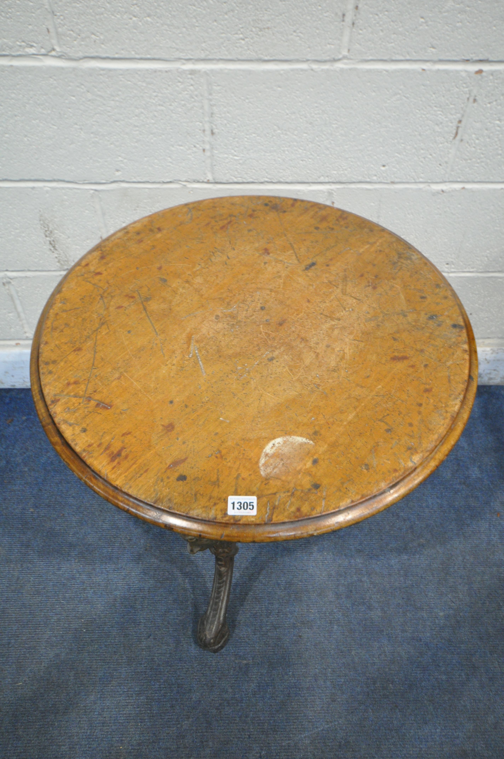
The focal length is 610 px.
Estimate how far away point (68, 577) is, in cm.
121.8
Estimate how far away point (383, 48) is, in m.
1.030
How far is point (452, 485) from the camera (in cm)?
136.9
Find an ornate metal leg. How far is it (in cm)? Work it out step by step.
Pixel: (218, 595)
Edges: (215, 653), (216, 540)
Size in the image = √((216 − 215)² + (653 − 540)²) = 113 px
Physical size ≈ 20.0 cm
Distance from the camera = focal length × physical size ÷ size in the image = 610 × 20.0 ÷ 113 = 108.0 cm
